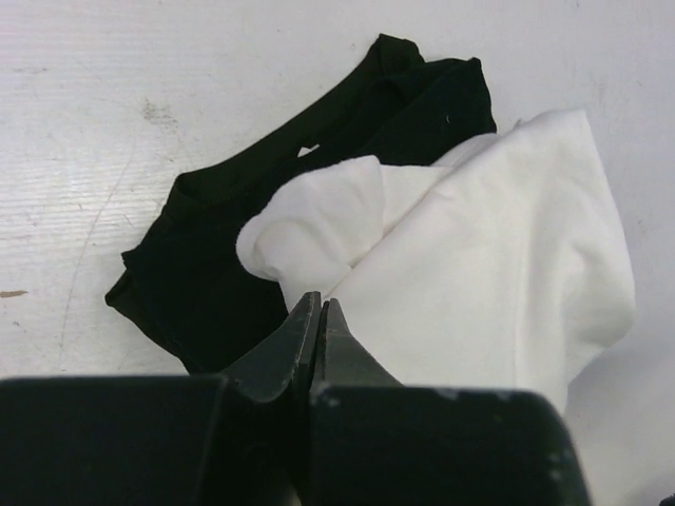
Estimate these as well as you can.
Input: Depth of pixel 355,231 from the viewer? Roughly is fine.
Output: Its depth is about 21 cm.
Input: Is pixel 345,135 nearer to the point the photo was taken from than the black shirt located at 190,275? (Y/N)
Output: N
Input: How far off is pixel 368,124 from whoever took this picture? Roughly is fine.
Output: 27 cm, roughly.
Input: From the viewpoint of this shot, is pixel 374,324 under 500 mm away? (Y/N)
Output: Y
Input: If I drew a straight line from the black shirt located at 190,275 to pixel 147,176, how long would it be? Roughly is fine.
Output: Just about 7 cm.
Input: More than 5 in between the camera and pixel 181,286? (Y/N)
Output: Y
